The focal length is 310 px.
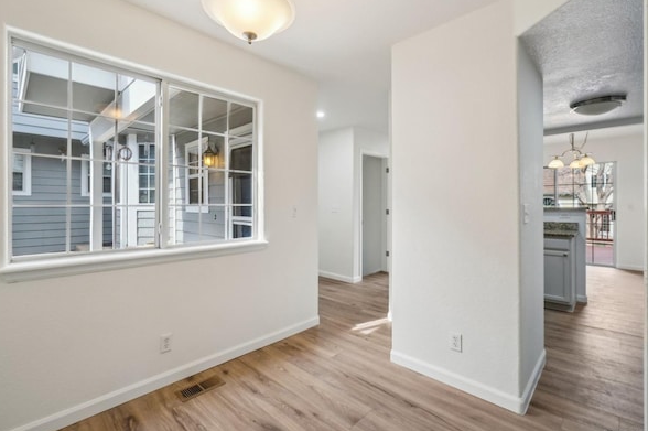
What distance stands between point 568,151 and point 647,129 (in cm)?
668

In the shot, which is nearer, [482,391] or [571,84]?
[482,391]

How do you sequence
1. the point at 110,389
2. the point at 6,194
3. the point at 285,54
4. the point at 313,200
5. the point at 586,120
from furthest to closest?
the point at 586,120
the point at 313,200
the point at 285,54
the point at 110,389
the point at 6,194

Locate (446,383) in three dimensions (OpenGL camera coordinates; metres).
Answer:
(0.88, -1.20, -2.26)

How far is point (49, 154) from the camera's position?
188 centimetres

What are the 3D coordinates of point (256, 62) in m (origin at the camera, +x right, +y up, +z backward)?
(-0.60, 1.37, -2.75)

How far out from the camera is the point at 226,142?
2704 mm

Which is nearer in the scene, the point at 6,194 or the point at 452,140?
the point at 6,194

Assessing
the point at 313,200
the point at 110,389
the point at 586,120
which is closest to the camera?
the point at 110,389

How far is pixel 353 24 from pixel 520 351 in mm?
2488

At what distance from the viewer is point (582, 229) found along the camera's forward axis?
4168 mm

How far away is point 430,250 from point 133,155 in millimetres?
2305

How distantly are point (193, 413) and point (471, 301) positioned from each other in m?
1.95

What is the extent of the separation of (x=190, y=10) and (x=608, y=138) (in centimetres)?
791

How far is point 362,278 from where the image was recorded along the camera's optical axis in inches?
210

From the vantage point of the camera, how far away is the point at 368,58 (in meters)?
2.79

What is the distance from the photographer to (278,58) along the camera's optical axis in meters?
2.80

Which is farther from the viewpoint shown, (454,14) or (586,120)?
(586,120)

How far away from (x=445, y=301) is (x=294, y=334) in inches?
60.6

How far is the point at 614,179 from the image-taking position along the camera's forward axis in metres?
6.36

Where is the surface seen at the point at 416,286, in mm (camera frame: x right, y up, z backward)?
(719, -550, -2441)

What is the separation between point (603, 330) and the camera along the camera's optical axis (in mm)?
3183

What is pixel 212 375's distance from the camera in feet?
7.81
